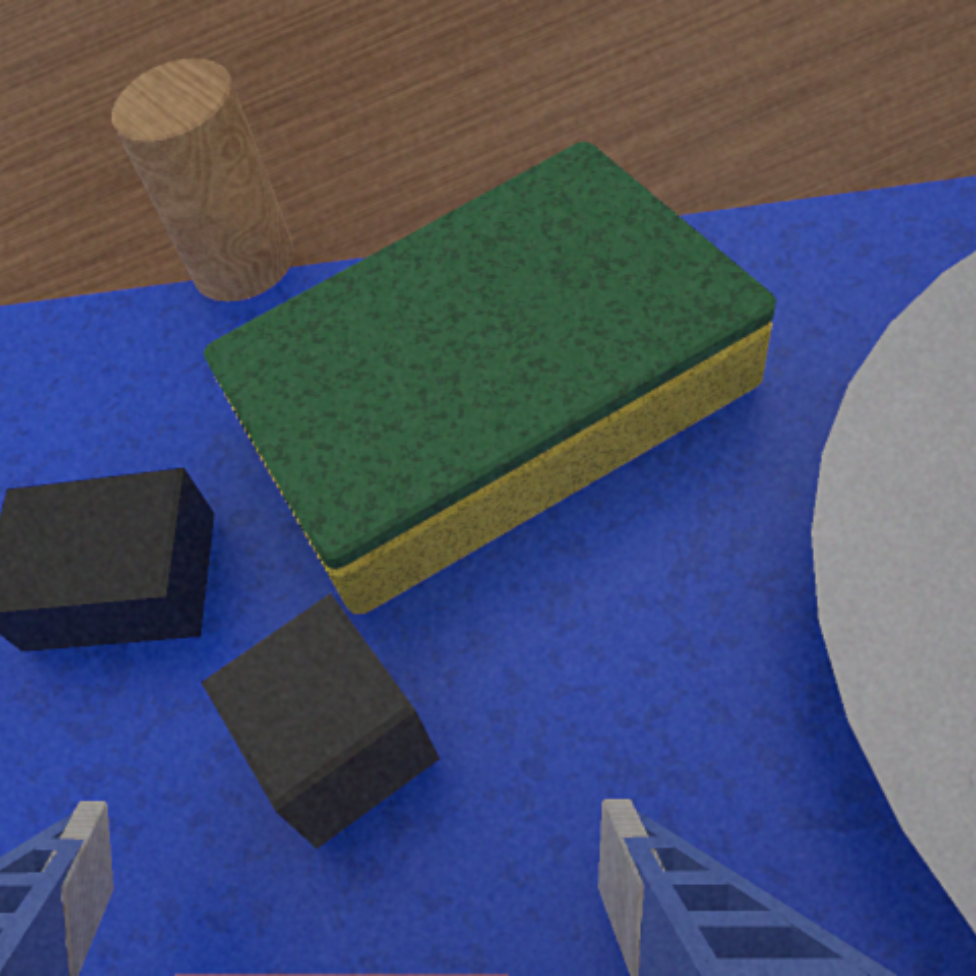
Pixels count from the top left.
Input: How would the gripper need to translate, in its own coordinates, for its tips to touch the cylinder?
A. 1.5 inches left, 4.5 inches up, 3.9 inches forward
B. 1.5 inches right, 4.5 inches up, 3.9 inches forward
C. 1.5 inches left, 4.5 inches down, 3.9 inches forward
D. 1.5 inches right, 4.5 inches down, 3.9 inches forward
Output: A
Input: Teleop question: on the wrist feed, do I drive up or down to aim at the sponge at 489,369?
A. down
B. up
Output: B
Input: Horizontal and vertical move so the jaws point at the block at 98,562?
A. 2.1 inches left, 1.4 inches down
B. 2.1 inches right, 1.4 inches up
C. 2.1 inches right, 1.4 inches down
D. 2.1 inches left, 1.4 inches up
Output: D
Input: Find how much the block at 320,722 is above or below the end effector axis, per the wrist camera.
Output: 0.8 inches up
Input: Check the distance from my fingertips to the spot at pixel 619,718.
A. 4.8 inches
B. 2.2 inches
Output: B
Input: Which way, up or down in the wrist camera picture, should the jaws move so they point straight at the spot at pixel 123,503?
A. up
B. down
Output: A
